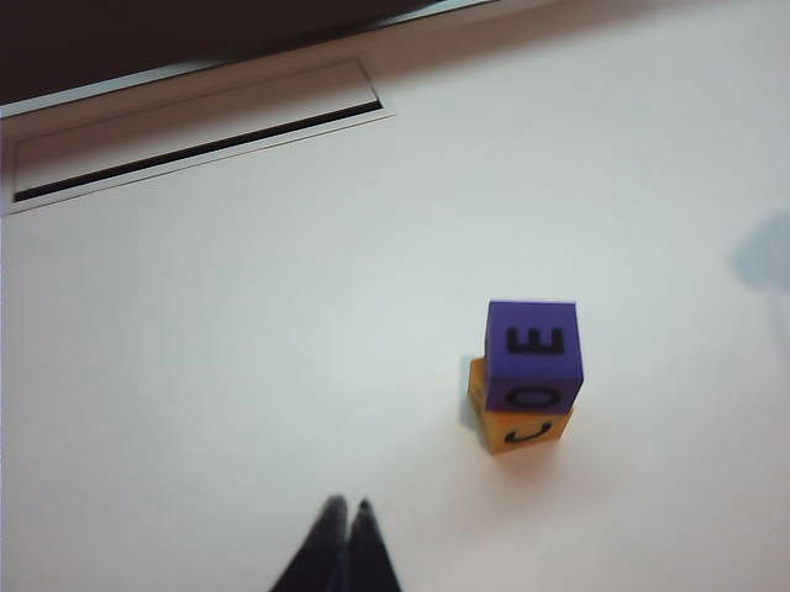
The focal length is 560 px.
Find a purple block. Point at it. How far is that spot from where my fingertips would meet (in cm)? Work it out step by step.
Where the fingertips would meet: at (350, 521), depth ≈ 9.5 cm
Purple block: at (533, 352), depth ≈ 31.4 cm
Ahead = object depth - fingertip depth = 31.4 - 9.5 = 21.9 cm
Right of the fingertips ≈ 8.1 cm
Down from the fingertips ≈ -0.7 cm
Distance = √(ahead² + right² + down²) = √(21.9² + 8.1² + (-0.7)²) = 23.4 cm
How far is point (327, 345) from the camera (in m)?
0.442
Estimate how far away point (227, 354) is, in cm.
44.2
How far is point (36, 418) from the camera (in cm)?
41.9
